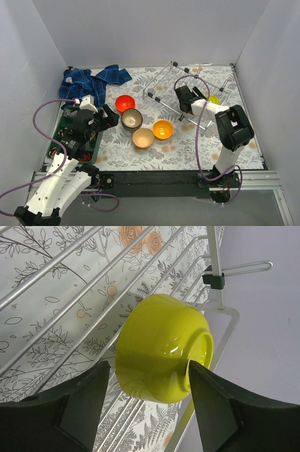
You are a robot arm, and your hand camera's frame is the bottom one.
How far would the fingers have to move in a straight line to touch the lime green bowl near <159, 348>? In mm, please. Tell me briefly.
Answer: The distance separating the lime green bowl near <159, 348> from the fingertips is 18 mm.
